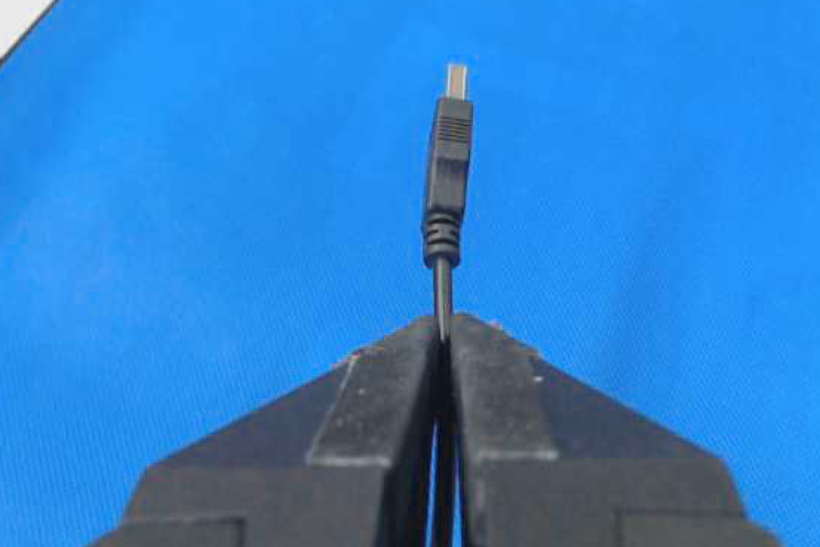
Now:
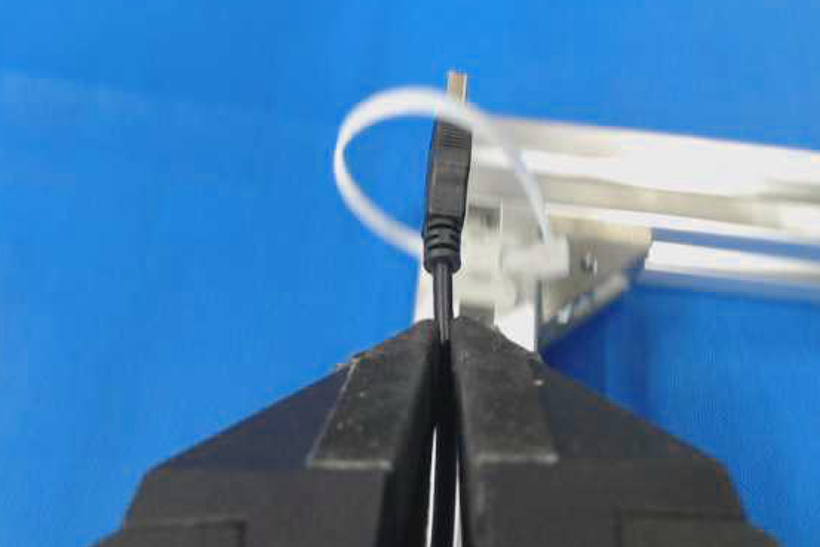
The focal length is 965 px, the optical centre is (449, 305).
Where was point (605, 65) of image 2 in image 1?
out of view
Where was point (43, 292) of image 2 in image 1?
[607, 158]
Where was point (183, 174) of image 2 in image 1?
[719, 88]
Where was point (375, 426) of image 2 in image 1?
on the gripper
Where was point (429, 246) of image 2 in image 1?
moved
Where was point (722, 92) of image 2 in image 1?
out of view
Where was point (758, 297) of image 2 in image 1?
out of view
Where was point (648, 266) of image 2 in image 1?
out of view
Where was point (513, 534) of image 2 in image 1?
on the gripper
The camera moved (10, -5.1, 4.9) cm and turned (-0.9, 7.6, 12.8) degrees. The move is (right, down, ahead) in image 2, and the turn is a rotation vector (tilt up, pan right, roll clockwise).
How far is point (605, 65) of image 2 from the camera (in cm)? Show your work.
Same point in image 1: out of view, so can't triangulate
Depth by eye: about 29.6 cm
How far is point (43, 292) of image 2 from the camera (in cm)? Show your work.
Same point in image 1: (607, 158)
Lens distortion: small
Corrected for the turn = (607, 158) rotated by (0.9, -7.6, -12.8) degrees = (441, 127)
Shift in x = 441 - 43 = 398 px
Pixels from centre = 441 - 449 = -8 px
Depth = (focal length * move right - pixels from centre * move ahead) / shift = (965 * 10 - (-8) * 4.9) / 398 = (9650 - (-39.2)) / 398 = 9689.2 / 398 = 24.3 cm
